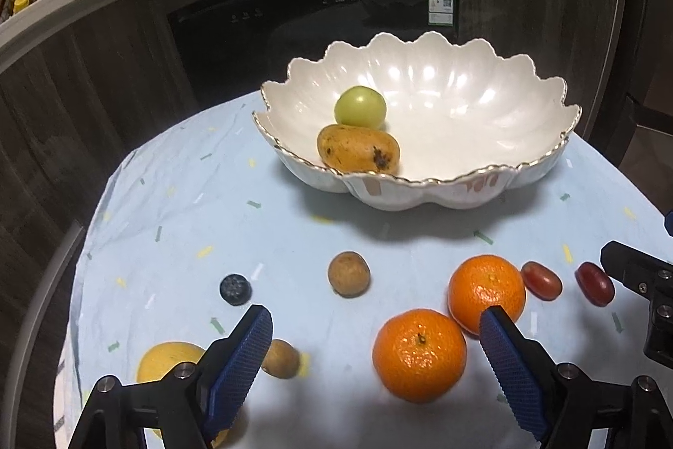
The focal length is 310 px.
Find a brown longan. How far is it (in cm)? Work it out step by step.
Location: (348, 273)
Endpoints: (338, 254), (360, 296)
Apparent size = √((360 - 338)² + (296 - 254)²) = 47 px
True size ≈ 2.8 cm
Depth = focal length × true size / apparent size = 310 × 2.8 / 47 = 18.5 cm
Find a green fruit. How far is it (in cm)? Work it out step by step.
Location: (360, 105)
Endpoints: (335, 102), (386, 110)
Apparent size = √((386 - 335)² + (110 - 102)²) = 52 px
True size ≈ 4.6 cm
Depth = focal length × true size / apparent size = 310 × 4.6 / 52 = 27.4 cm
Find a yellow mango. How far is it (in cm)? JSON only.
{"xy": [358, 147], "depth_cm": 21.8}
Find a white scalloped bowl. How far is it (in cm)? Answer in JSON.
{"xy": [478, 186], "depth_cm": 16.2}
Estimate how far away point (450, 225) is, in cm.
21.7
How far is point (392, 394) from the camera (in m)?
0.145
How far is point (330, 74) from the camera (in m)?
0.312
